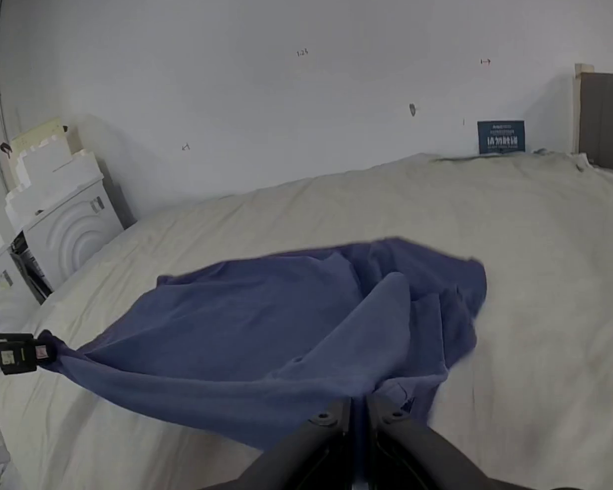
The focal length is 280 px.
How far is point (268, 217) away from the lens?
28.81 inches

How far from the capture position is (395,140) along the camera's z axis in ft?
3.04

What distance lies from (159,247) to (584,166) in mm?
1217

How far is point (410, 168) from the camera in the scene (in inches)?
30.90

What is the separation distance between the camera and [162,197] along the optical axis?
1409 millimetres

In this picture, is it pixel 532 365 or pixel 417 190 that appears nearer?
pixel 532 365

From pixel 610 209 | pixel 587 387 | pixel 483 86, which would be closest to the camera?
pixel 587 387

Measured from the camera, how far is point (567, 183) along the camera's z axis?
16.82 inches

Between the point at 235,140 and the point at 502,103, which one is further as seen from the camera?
the point at 235,140

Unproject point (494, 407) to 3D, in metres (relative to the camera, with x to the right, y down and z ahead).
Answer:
(0.155, 0.138, 0.175)

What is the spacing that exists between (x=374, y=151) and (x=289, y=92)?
1.253ft

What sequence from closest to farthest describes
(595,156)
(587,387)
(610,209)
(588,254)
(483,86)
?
(587,387) → (588,254) → (610,209) → (595,156) → (483,86)

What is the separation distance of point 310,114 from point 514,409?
3.396ft

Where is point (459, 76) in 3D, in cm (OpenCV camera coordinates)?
(46.9, -57.9, 74.0)

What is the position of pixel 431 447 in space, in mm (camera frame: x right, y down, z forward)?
(32, 55, 57)

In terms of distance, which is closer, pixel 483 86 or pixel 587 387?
pixel 587 387

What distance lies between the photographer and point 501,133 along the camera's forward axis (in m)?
0.77

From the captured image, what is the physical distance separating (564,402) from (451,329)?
13.3cm

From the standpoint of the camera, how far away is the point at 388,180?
73.8 centimetres

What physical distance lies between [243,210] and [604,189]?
947 millimetres

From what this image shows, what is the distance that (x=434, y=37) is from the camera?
0.70m

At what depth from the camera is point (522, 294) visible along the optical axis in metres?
0.26

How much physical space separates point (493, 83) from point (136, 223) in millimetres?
1675
